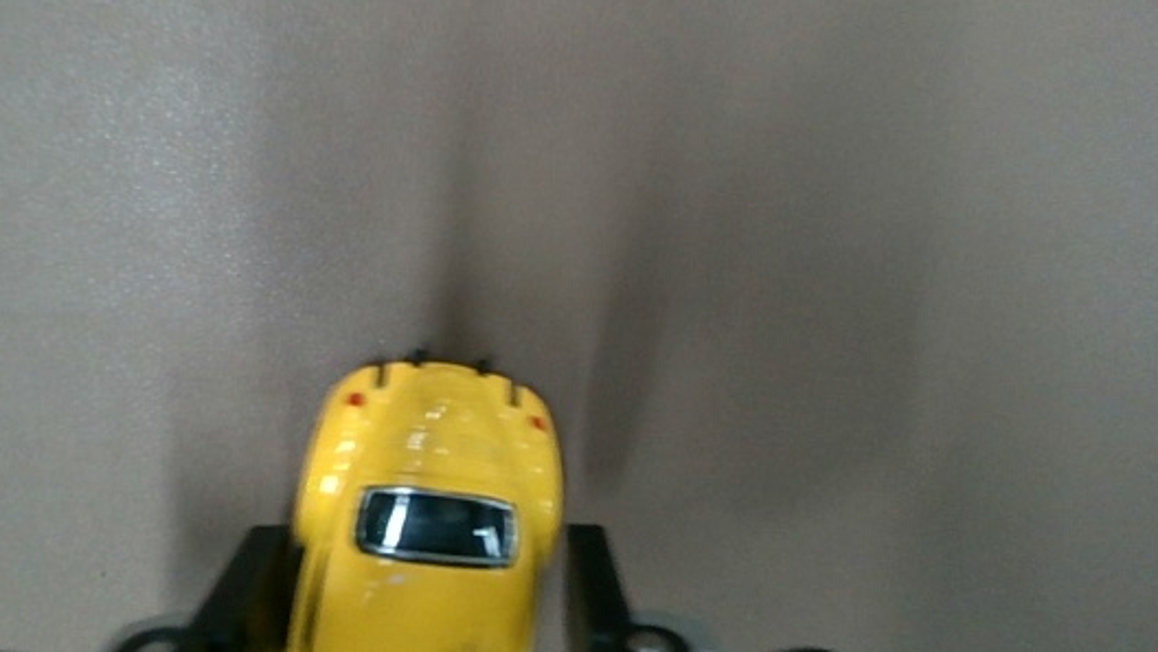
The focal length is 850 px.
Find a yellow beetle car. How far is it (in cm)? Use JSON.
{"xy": [422, 556], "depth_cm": 13.5}
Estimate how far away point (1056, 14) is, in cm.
16.6
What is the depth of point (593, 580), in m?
0.136
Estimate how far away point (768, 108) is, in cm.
16.3
